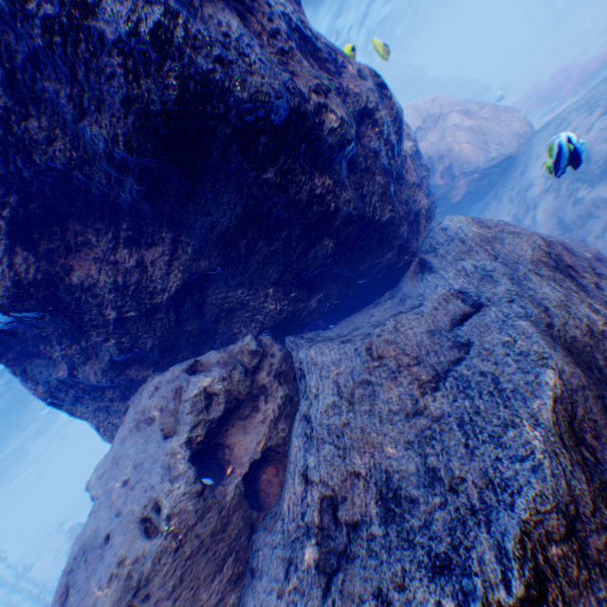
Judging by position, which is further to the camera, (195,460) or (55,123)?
(195,460)

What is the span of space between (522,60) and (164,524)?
5582 cm

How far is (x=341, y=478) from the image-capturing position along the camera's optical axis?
2.84 m

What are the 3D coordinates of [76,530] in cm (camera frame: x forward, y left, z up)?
(1527, 1143, -1143)

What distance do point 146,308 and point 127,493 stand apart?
2.06 meters

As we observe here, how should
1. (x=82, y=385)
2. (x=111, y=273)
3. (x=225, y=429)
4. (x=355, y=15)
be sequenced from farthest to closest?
(x=355, y=15) → (x=82, y=385) → (x=225, y=429) → (x=111, y=273)

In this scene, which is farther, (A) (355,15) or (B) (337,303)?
(A) (355,15)

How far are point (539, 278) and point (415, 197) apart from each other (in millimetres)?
2630

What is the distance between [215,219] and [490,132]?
12.2m

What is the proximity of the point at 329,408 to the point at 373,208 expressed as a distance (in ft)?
8.55

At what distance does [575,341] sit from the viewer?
8.86 feet

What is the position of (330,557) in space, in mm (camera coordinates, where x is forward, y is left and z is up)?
(2482, -221, -2075)

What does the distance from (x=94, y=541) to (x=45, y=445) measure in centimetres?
4581

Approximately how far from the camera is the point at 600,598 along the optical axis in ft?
5.46

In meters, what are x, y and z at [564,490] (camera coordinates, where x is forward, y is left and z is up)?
(1.84, -1.58, -1.14)

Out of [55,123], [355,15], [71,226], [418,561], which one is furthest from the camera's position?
[355,15]

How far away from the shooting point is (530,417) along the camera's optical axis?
2094 mm

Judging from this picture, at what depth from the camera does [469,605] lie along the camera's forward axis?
5.24 feet

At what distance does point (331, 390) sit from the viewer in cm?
362

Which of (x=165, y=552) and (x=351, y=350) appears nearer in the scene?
(x=165, y=552)

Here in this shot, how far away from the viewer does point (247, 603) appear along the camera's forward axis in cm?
282

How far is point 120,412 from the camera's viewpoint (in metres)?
4.93

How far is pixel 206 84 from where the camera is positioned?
233cm
